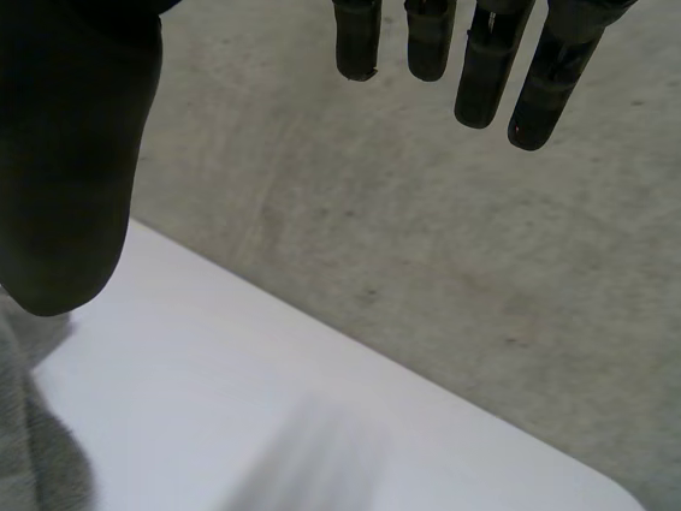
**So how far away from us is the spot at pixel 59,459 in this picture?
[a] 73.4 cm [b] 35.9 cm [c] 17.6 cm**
b

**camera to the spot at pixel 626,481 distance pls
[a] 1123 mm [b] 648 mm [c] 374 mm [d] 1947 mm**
b

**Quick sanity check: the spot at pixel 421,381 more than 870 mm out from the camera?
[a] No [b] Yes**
a

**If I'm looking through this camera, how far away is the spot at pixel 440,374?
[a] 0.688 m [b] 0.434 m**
a

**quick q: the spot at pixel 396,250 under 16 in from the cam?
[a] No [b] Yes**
a

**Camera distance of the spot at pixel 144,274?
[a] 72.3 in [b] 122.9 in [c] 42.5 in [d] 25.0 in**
d

